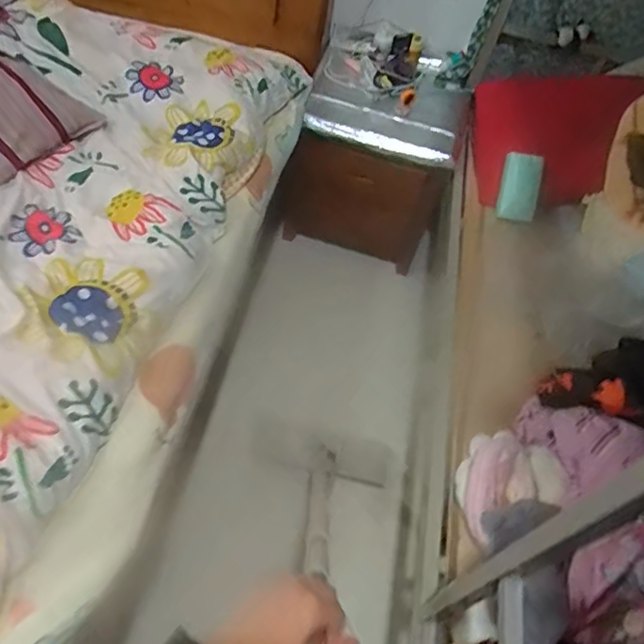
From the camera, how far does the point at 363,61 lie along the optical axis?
1.652 metres

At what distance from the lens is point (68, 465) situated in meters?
0.855

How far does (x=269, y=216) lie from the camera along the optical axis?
1593mm

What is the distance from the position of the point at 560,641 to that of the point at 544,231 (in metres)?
0.958

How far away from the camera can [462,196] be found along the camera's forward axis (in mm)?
1539

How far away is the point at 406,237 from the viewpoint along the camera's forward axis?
1.949 metres

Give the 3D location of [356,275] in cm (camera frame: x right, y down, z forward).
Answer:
(12.0, -16.2, 197.5)

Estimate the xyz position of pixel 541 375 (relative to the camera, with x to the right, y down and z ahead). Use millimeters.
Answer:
(448, 110, 1155)

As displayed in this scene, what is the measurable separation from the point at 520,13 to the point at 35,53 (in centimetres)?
128.2

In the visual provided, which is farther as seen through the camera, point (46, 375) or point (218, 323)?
point (218, 323)

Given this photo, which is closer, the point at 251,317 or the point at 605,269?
the point at 605,269

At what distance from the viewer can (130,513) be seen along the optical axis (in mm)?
856

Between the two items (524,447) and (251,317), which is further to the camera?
(251,317)

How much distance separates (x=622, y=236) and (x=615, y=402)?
54.4 centimetres

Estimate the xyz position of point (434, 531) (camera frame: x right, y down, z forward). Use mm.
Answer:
(202, 378, 1019)

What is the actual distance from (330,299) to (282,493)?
840 millimetres

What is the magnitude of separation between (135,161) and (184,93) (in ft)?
0.898

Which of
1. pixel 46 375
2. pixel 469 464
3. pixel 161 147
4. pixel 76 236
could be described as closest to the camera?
pixel 46 375

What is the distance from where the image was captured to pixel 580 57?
5.287 feet

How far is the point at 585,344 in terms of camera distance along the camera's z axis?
45.32 inches

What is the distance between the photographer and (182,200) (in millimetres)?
1183

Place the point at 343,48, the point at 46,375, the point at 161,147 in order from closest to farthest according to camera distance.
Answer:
the point at 46,375, the point at 161,147, the point at 343,48

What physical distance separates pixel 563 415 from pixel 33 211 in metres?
1.098
